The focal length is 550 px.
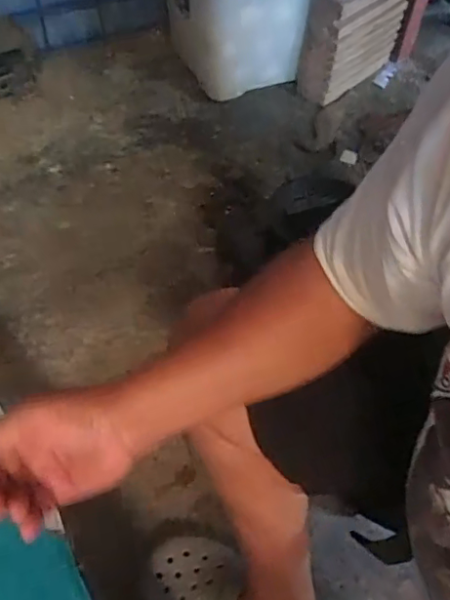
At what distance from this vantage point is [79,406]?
0.429m

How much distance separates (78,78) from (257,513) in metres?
1.265

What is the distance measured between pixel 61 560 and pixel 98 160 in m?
0.949

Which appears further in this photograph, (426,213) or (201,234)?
(201,234)

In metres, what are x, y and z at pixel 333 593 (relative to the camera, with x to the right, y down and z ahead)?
(0.158, 0.422, 0.823)

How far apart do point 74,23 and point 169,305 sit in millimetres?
917

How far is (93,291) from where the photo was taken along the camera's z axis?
1.132m

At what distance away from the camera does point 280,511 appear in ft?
2.103

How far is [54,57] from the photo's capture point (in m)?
1.490

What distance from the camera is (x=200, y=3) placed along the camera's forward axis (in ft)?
3.996

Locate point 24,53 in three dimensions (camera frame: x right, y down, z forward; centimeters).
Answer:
(-51.9, -64.4, 142.9)

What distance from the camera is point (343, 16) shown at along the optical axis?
49.64 inches

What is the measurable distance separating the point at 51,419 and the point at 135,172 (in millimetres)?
980

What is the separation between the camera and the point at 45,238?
1.204 m

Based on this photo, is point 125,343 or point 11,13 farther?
point 11,13

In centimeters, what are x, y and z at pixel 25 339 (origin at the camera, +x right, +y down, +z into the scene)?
(-36.8, 6.9, 105.4)

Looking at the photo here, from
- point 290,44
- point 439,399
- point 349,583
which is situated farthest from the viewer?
point 290,44

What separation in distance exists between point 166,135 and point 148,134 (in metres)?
0.087

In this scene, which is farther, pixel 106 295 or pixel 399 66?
pixel 399 66

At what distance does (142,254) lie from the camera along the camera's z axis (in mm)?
1189

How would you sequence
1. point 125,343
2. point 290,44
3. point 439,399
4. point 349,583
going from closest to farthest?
point 439,399 < point 349,583 < point 125,343 < point 290,44

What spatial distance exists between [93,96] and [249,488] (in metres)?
1.206

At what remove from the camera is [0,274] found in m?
1.144
